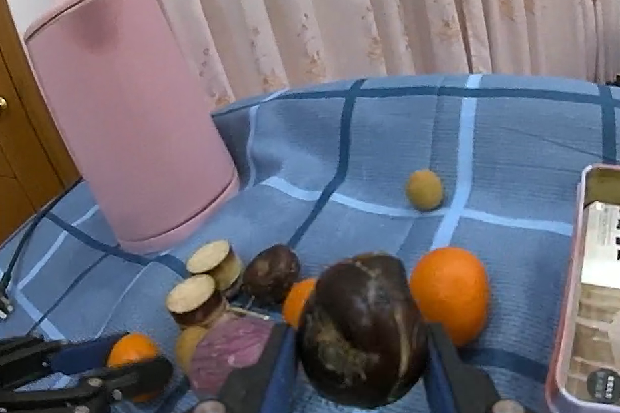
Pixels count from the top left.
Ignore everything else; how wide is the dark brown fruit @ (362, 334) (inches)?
1.4in
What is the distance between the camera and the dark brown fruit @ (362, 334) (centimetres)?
10.1cm
